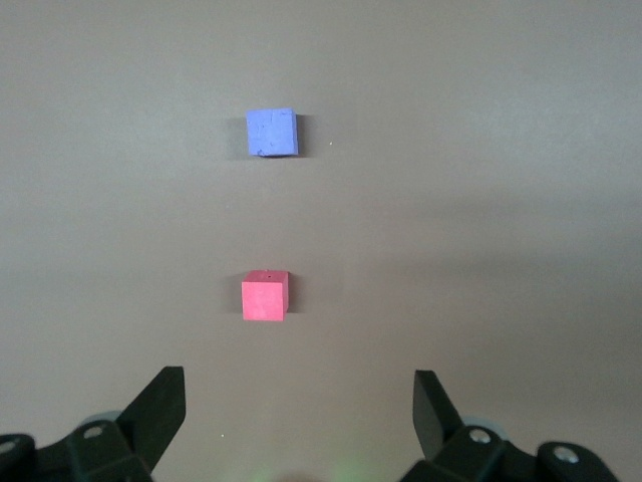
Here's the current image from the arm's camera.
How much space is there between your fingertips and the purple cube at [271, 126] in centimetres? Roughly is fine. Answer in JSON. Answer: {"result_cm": 42}
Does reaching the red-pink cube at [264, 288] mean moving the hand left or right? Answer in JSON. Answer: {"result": "left"}
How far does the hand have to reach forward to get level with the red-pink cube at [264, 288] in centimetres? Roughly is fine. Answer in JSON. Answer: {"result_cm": 40}
